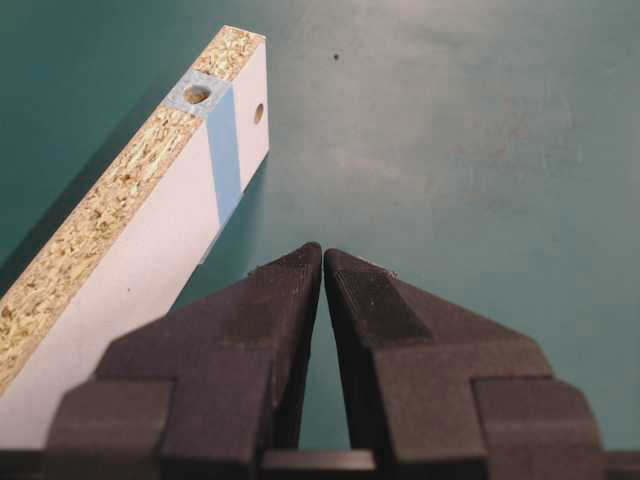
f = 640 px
Which is at less depth: the point at column 67, row 62 or the point at column 87, row 169?
Answer:
the point at column 87, row 169
Guess how far the point at column 627, row 265 is from the lens.
Answer:
0.210 meters
Estimate the real-world distance between the point at column 67, row 62 and the point at column 397, row 131.
Answer:
0.136 meters
From the camera, how far is the point at column 501, row 93?
Answer:
0.258 meters
What depth would a depth sensor at the camera report for the point at column 520, row 179?
Answer:
0.231 meters
Tell me how far into the scene the point at column 145, row 98 sits, measured from the camera.
Answer:
0.246 meters
Estimate the distance that separates the point at column 627, row 265 and the point at column 87, row 169.
Answer:
0.186 meters
